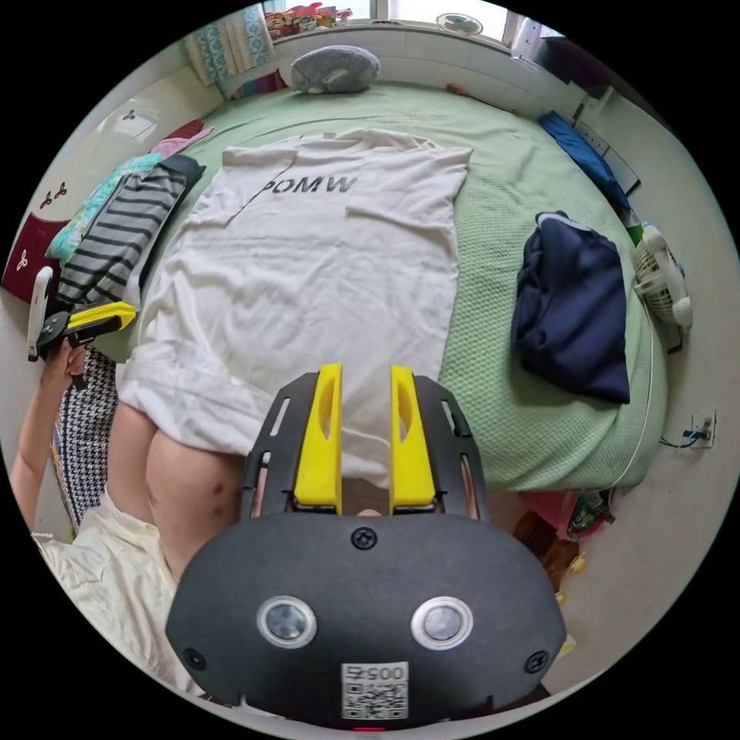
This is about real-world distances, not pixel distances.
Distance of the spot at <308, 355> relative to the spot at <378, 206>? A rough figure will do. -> 258 millimetres
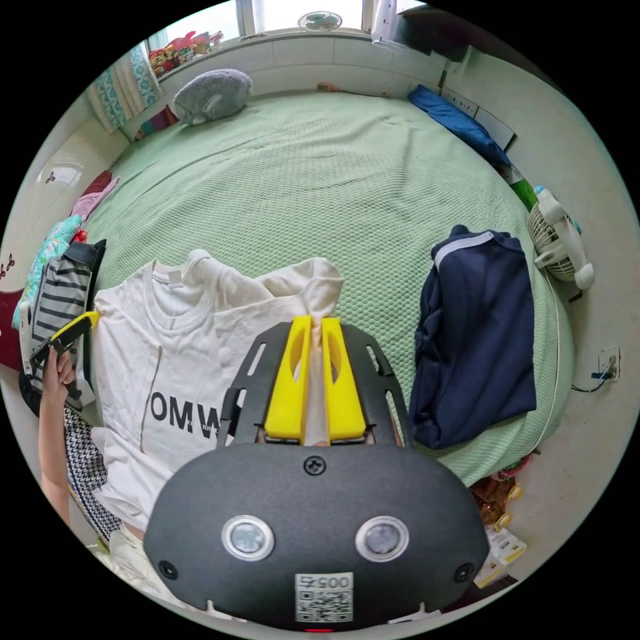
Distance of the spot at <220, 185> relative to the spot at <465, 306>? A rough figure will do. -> 515 millimetres
